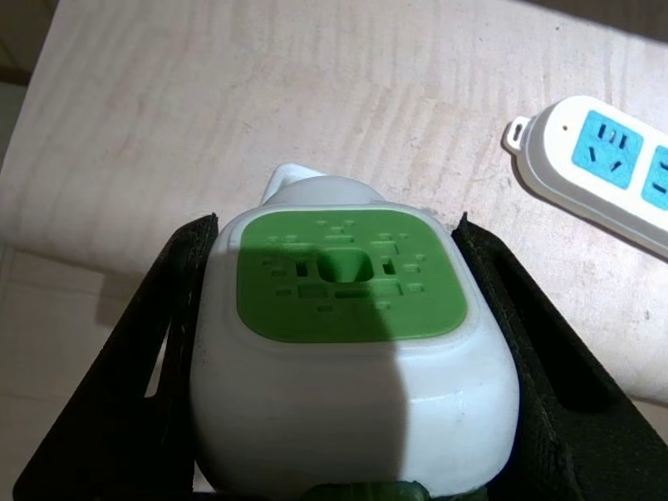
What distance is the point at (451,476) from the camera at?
7.2 centimetres
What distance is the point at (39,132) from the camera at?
25.9 centimetres
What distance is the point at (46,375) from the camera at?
92.1 centimetres
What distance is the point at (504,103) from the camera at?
31.2 centimetres
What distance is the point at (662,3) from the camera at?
34.6 centimetres
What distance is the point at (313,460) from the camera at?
6.9 centimetres
